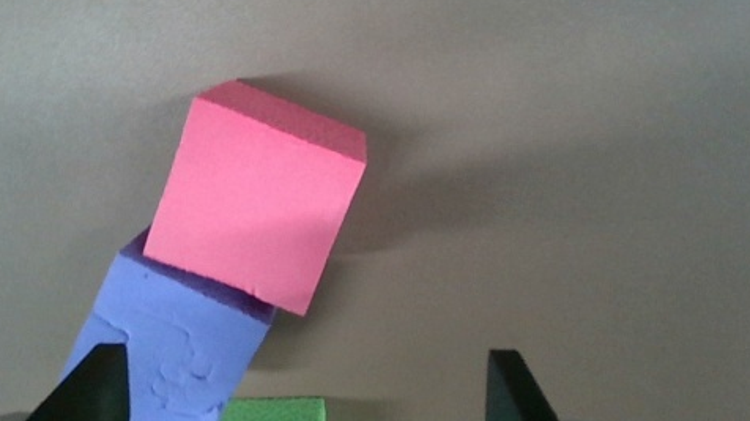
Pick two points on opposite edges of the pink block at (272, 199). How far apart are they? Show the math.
True size ≈ 5.9 cm
Edges: (173, 161), (340, 225)
Size in pixels = √((340 − 173)² + (225 − 161)²) = 179 px
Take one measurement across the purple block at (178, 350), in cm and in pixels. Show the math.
True size ≈ 5.8 cm
Edges: (94, 305), (238, 383)
Size in pixels = √((238 − 94)² + (383 − 305)²) = 164 px
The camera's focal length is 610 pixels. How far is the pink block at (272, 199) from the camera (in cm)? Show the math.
Depth = focal length × true size ÷ size in pixels = 610 × 5.9 ÷ 179 = 20.1 cm
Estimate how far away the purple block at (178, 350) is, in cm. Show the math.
Depth = focal length × true size ÷ size in pixels = 610 × 5.8 ÷ 164 = 21.6 cm
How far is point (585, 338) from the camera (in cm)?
27.4
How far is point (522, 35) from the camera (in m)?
0.248
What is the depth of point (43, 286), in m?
0.279
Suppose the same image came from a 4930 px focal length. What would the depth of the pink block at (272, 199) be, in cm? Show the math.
Depth = focal length × true size ÷ size in pixels = 4930 × 5.9 ÷ 179 = 162.5 cm
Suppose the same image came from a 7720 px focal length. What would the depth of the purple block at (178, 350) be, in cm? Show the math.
Depth = focal length × true size ÷ size in pixels = 7720 × 5.8 ÷ 164 = 273.0 cm
